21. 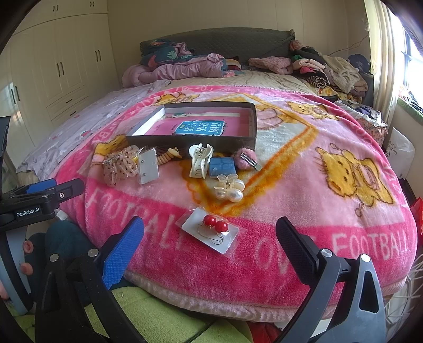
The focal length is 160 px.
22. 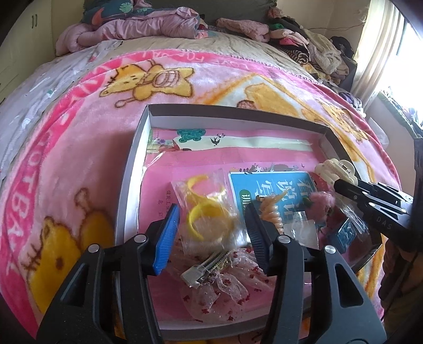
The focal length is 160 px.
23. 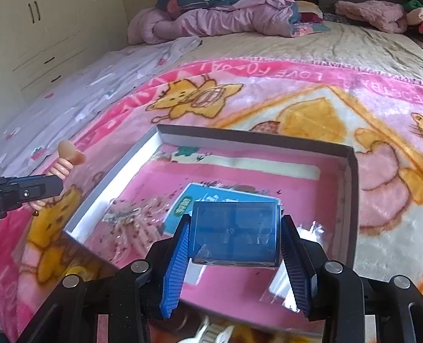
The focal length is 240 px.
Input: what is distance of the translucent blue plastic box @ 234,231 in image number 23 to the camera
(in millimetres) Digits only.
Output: 104
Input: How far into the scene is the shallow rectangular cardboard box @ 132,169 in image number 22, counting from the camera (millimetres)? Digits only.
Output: 135
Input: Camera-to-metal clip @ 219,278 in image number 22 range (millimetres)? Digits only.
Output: 92
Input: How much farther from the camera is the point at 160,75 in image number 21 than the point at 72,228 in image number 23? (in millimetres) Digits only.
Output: 1035
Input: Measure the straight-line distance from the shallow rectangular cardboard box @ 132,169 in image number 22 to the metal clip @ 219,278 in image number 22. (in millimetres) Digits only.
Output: 114
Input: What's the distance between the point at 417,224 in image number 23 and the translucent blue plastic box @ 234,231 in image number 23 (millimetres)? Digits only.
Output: 243
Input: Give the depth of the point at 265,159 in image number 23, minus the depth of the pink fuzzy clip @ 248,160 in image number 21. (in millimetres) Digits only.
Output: 49
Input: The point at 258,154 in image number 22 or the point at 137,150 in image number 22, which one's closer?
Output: point at 137,150 in image number 22
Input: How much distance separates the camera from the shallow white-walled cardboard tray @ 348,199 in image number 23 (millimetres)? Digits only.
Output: 234
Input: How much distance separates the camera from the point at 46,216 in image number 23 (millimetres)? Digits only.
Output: 320
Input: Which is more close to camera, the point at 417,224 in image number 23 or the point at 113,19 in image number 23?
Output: point at 417,224 in image number 23
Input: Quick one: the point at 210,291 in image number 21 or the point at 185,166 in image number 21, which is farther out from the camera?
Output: point at 185,166 in image number 21
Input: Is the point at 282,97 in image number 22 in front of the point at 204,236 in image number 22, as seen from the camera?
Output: no
